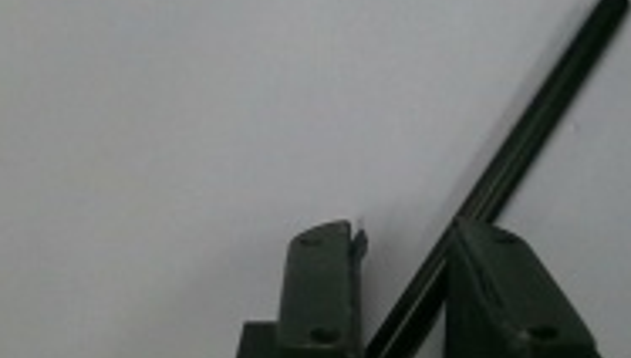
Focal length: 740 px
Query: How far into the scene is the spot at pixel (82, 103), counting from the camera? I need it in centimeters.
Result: 12.3 centimeters
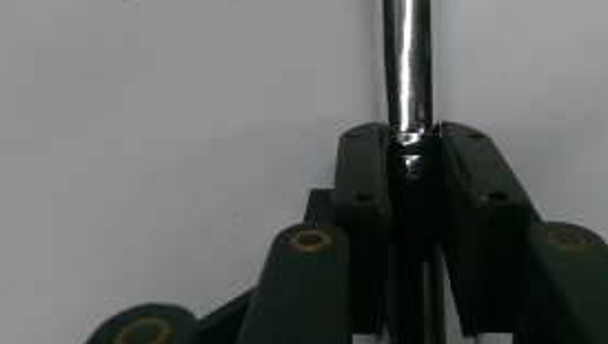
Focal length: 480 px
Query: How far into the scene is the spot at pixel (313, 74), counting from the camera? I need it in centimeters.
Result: 11.0 centimeters
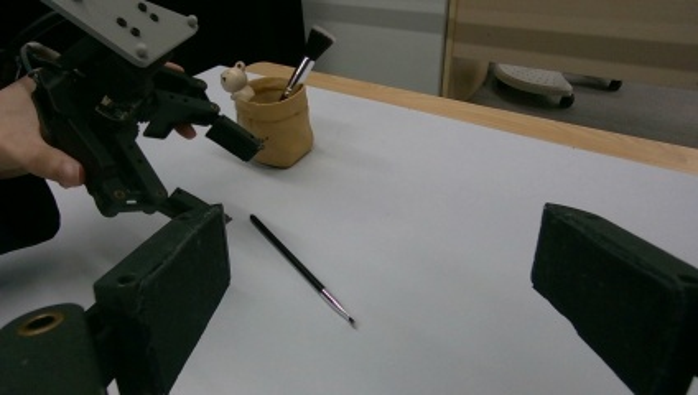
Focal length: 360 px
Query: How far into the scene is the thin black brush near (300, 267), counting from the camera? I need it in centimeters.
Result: 27.7 centimeters
